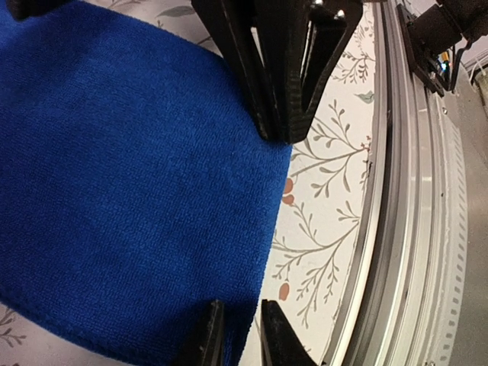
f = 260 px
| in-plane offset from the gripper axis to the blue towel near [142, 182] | left by 3.7 cm and up by 4.6 cm |
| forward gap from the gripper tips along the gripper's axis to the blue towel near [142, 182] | 2.1 cm |
